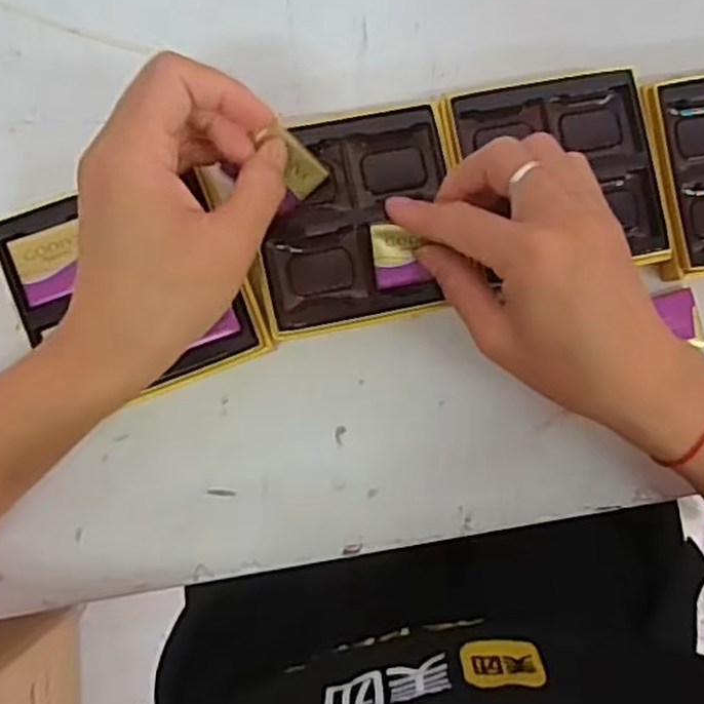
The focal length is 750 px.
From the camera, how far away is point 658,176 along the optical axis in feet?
1.124

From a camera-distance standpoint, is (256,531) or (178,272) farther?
(256,531)

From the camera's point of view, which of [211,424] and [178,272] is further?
[211,424]

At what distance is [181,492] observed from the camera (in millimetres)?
377

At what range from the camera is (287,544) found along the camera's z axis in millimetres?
377

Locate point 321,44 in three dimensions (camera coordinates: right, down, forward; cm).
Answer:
(-1.5, -15.7, 37.9)

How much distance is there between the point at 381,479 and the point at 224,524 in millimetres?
77

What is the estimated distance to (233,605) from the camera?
52.9 centimetres

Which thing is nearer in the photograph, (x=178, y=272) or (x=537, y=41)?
(x=178, y=272)

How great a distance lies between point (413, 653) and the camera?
0.322 meters

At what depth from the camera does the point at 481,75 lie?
375 millimetres

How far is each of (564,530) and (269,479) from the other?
22.4 cm

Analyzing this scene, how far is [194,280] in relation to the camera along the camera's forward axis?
11.73 inches

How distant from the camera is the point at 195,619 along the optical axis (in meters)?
0.540

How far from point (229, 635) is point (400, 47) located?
385 mm

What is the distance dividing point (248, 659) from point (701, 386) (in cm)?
35.0

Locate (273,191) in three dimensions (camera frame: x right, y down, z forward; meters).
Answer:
(-0.031, -0.066, 0.310)

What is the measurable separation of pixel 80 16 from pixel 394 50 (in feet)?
0.509

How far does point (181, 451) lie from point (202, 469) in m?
0.014

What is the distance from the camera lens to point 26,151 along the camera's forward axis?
38.0 centimetres

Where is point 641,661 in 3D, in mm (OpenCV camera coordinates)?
(186, 197, 468)
